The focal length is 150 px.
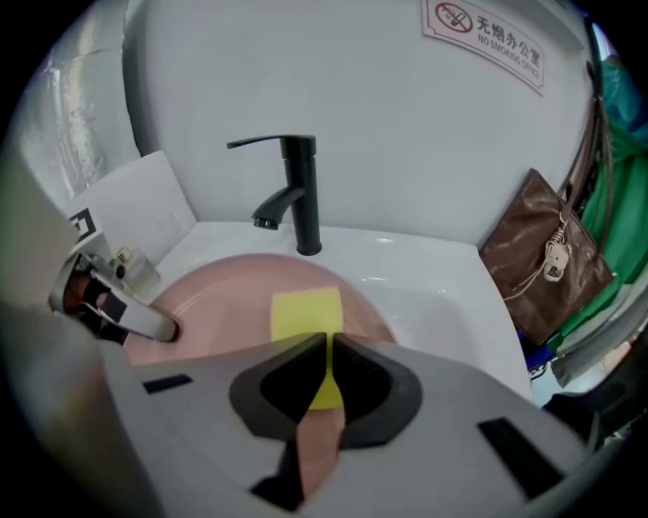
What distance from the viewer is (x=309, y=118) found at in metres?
0.203

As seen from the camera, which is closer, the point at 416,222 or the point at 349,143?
the point at 349,143

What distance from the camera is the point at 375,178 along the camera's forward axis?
9.88 inches

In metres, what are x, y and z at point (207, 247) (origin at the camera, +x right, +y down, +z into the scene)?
(-0.273, -0.024, 0.293)

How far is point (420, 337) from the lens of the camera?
23.0 centimetres

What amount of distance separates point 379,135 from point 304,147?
0.139m

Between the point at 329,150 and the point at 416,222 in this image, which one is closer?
the point at 329,150

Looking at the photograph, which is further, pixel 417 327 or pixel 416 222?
pixel 416 222

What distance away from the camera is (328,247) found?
27.5cm

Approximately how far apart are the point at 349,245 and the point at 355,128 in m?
0.200

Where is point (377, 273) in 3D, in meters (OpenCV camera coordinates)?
(0.078, 0.025, 0.236)

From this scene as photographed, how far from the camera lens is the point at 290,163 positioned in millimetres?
165

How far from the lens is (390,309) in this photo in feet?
0.797

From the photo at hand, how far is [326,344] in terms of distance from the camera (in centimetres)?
10.6

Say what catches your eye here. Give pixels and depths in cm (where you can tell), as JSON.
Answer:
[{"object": "plate", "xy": [218, 287]}, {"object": "scrubber", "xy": [308, 315], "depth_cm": 12.3}]

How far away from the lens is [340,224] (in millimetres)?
325

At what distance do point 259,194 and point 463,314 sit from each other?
17.60 inches

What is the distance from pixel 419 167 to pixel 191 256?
49.2 centimetres
